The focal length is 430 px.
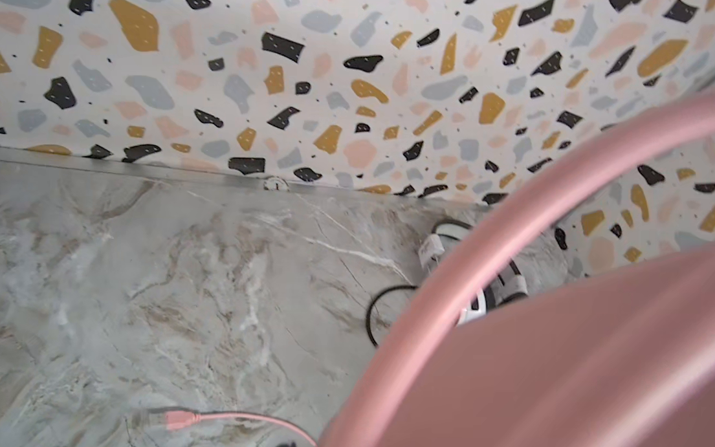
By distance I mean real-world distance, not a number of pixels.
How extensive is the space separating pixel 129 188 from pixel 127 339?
0.191 m

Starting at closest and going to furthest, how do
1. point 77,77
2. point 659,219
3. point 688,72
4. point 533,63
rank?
point 77,77
point 533,63
point 688,72
point 659,219

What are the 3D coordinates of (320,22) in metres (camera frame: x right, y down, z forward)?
(-0.046, -0.216, 0.502)

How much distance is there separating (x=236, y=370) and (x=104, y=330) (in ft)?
0.478

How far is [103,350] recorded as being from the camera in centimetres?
42.7

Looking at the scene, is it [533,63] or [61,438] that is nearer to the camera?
[61,438]

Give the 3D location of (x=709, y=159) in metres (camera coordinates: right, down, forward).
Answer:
(0.564, -0.097, 0.762)

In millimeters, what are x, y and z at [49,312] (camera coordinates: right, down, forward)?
(-319, 85, 421)

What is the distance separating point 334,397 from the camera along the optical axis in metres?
0.515

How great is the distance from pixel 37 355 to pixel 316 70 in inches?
16.75

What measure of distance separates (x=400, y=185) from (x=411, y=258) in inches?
5.72

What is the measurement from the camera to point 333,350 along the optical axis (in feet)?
1.797

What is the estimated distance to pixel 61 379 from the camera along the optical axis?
396 mm

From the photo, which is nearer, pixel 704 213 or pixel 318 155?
pixel 318 155

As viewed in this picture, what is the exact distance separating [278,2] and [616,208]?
0.734 m

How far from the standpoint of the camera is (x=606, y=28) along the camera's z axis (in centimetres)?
62.1

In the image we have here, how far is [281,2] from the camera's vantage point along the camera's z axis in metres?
0.468

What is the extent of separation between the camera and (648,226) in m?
0.832

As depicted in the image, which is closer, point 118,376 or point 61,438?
point 61,438

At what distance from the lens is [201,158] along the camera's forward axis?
615 millimetres

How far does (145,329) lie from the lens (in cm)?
45.6

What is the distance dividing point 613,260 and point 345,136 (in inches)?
22.99

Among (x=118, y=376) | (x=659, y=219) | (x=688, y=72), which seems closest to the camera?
(x=118, y=376)
